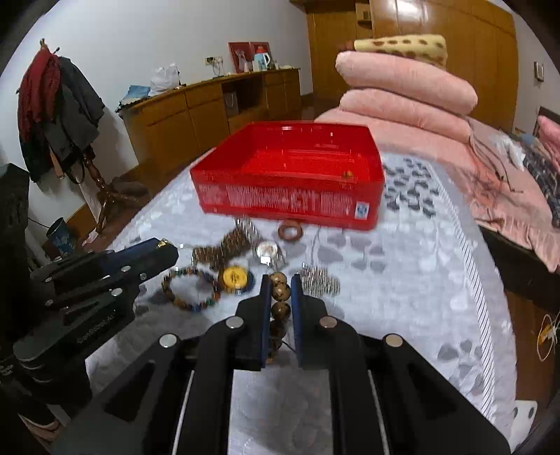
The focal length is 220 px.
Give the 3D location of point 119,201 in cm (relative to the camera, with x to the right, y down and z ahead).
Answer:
(-119.2, -21.1, 124.9)

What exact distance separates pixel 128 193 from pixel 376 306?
5.630 ft

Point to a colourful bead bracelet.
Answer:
(191,288)

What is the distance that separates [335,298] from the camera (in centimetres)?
18.7

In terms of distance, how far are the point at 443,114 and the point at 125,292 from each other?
104.6 cm

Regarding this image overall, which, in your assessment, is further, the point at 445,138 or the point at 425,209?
the point at 445,138

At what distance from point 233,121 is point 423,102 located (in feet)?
5.284

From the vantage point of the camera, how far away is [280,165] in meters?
0.393

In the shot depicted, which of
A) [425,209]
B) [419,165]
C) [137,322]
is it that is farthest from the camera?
[419,165]

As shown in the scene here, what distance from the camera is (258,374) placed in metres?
0.142

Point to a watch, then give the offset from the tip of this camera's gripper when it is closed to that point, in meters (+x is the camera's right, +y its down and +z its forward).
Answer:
(267,251), offset (-0.015, -0.013, 0.101)

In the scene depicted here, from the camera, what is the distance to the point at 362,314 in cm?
17.1

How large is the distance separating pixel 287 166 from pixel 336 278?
25.1cm

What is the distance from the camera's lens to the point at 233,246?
0.768 feet

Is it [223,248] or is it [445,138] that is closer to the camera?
[223,248]

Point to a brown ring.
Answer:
[289,231]

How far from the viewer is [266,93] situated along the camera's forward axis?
6.470 feet

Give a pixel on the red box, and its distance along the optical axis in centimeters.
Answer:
(286,202), 24.9 centimeters

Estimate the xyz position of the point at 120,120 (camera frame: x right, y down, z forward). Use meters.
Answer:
(-1.352, -0.919, 1.265)

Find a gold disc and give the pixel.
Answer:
(236,278)

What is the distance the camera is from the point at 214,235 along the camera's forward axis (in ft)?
0.872

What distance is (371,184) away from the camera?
0.203 metres
